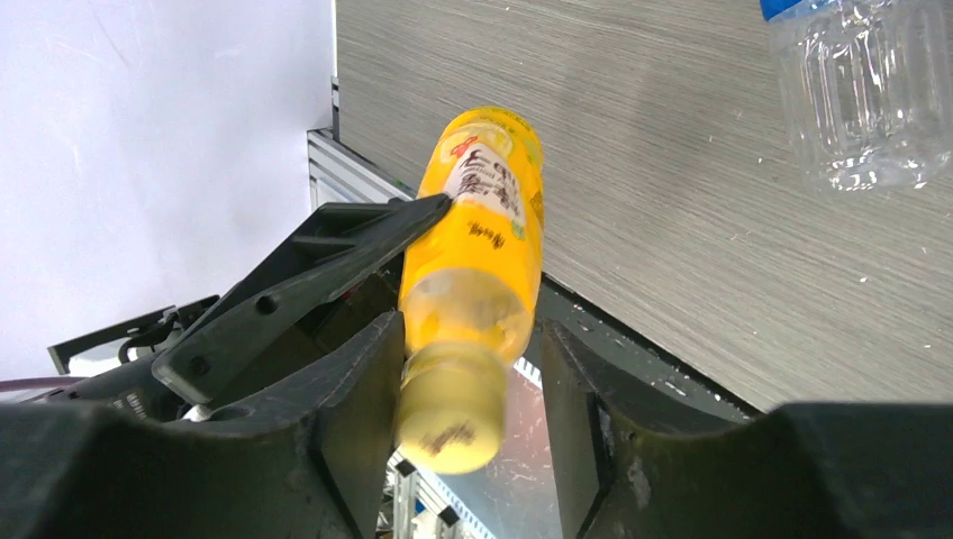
- Determine if the end effector, advanced 71 millimeters along its pointing direction, would still be short of the yellow bottle seen at (474, 258).
- nope
- How far sideways must you move the gripper to be aligned with the yellow cap seen at (451, 407)?
- left by 4 millimeters
